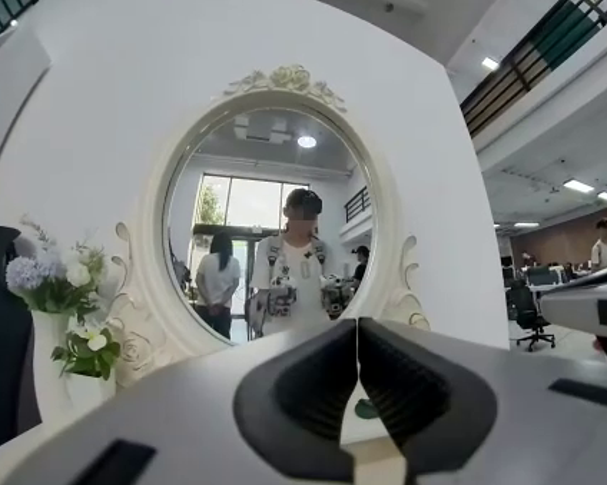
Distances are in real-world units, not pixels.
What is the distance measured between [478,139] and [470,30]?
217.0 cm

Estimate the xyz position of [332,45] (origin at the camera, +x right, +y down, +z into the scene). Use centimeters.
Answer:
(6.4, -65.9, 54.4)

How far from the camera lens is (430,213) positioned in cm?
48.8

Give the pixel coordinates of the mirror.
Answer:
(269,231)

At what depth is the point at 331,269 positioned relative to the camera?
455 millimetres

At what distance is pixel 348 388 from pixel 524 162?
354.5 cm

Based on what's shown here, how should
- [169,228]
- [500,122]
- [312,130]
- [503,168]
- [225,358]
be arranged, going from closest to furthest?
[225,358], [169,228], [312,130], [500,122], [503,168]

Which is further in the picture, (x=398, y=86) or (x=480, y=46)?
(x=480, y=46)

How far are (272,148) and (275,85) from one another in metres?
0.162

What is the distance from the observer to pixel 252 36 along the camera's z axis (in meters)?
0.485

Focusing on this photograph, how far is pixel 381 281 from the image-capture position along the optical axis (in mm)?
415

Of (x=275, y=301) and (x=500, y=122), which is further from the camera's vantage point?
(x=500, y=122)

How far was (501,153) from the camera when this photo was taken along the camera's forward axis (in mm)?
1731

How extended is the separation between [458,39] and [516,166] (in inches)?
99.18

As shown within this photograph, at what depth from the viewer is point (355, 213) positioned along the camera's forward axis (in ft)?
1.575

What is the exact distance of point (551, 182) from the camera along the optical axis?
2.138 m

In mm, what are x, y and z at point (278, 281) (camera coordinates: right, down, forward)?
(-52, 79, 447)

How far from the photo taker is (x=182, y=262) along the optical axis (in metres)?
0.421
